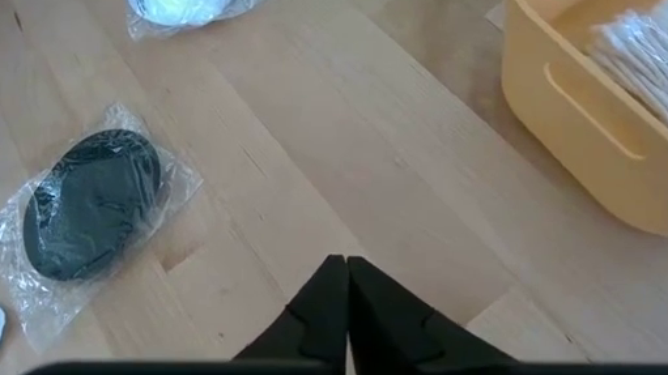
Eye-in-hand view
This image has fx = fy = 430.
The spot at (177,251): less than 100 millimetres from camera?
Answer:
no
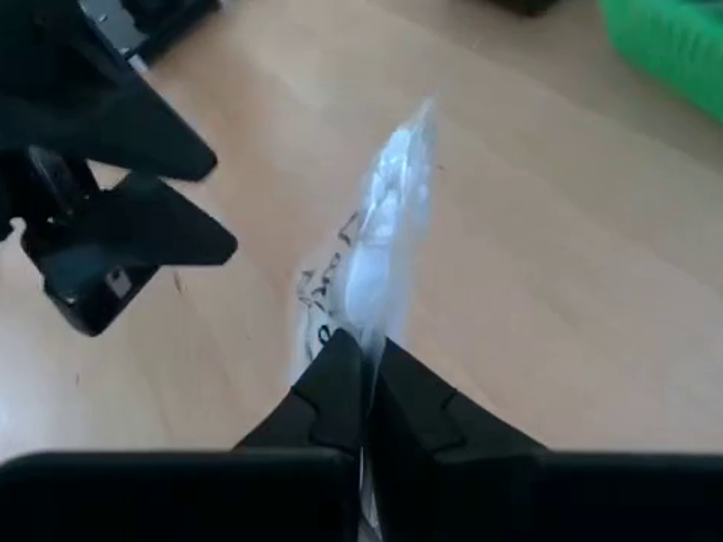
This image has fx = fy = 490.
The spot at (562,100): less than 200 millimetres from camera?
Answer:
no
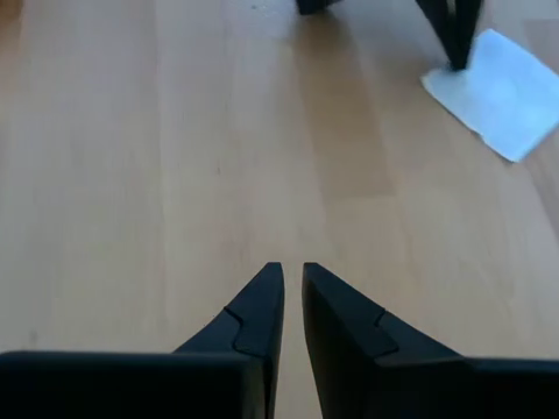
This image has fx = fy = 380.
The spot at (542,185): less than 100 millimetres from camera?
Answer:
no
